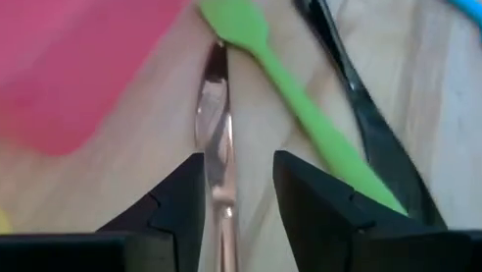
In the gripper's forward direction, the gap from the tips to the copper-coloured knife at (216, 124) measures 0.06 m.
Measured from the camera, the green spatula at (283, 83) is 0.18 m away.
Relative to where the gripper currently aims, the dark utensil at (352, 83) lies 0.07 m right and 0.01 m up.
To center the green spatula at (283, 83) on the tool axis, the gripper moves 0.03 m right and 0.01 m up.
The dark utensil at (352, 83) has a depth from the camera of 0.18 m.
